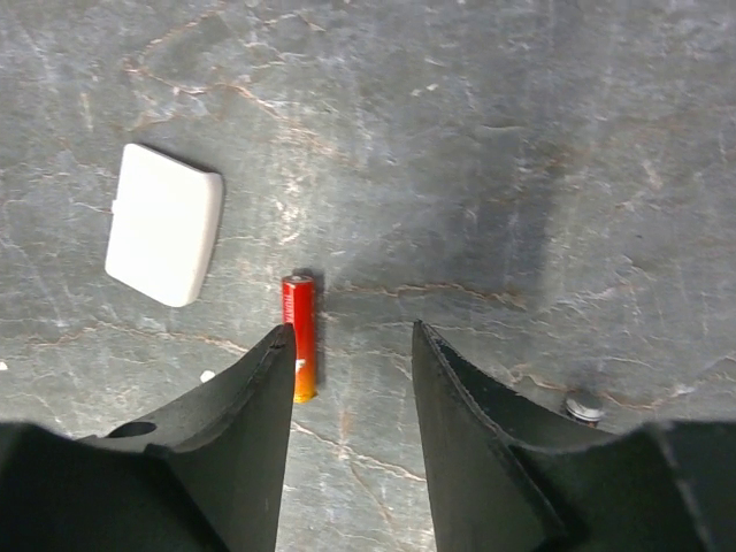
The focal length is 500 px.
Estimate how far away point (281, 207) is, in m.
0.160
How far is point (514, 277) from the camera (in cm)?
14.9
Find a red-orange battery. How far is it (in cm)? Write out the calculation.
Location: (297, 284)
Opposite edges: (297, 275), (300, 401)
Apparent span = √((300 − 297)² + (401 − 275)²) = 126 px
Actual span ≈ 4.3 cm
Distance from the camera = focal length × actual span / apparent span = 500 × 4.3 / 126 = 17.1 cm
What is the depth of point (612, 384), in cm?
15.2
